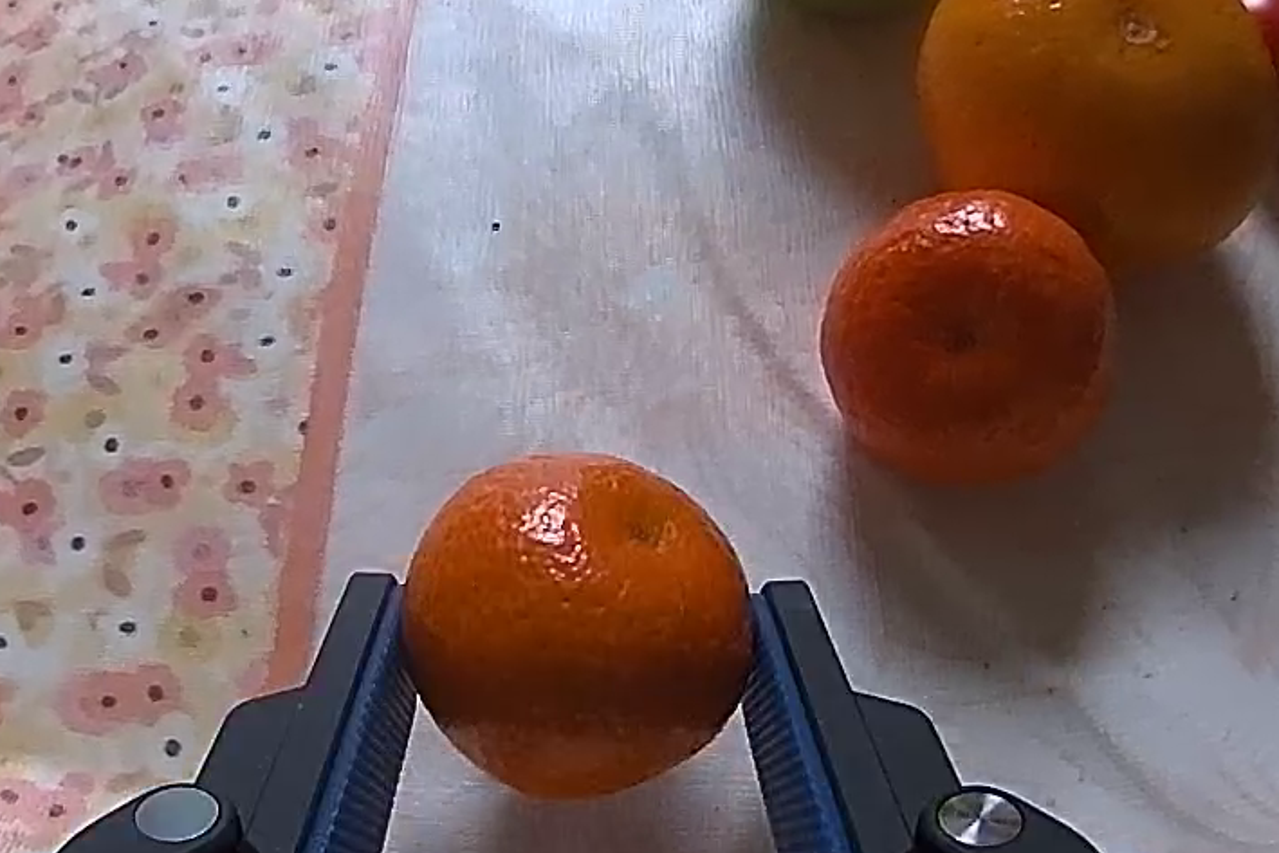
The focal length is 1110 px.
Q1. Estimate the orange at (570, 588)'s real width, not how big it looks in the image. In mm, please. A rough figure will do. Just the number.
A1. 34

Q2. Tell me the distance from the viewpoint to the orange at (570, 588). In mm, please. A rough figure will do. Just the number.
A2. 101

